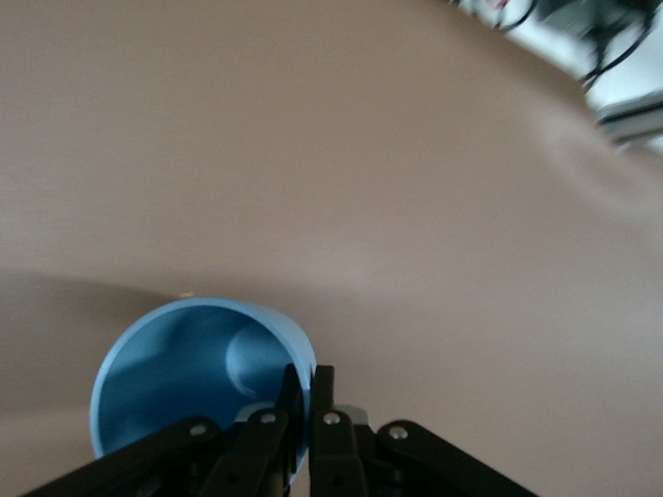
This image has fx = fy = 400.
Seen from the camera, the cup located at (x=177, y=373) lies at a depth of 17.6 cm.
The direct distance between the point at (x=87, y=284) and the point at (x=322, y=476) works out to 21.1 cm.
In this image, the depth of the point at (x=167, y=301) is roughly 25.9 cm.
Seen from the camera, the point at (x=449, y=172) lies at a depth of 37.9 cm.
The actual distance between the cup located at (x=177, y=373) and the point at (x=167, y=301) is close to 9.4 cm.
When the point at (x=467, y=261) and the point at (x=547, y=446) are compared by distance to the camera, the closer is the point at (x=467, y=261).
